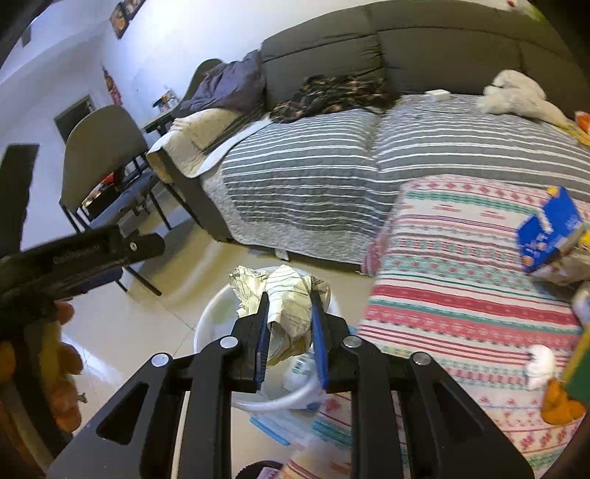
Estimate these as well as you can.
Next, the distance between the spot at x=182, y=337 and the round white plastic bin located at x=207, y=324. 0.519 m
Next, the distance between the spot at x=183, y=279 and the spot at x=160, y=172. 0.462 m
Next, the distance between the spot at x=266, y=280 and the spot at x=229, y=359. 0.070 m
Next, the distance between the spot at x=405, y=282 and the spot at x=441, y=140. 0.270 m
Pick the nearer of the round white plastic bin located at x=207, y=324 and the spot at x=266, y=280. the spot at x=266, y=280
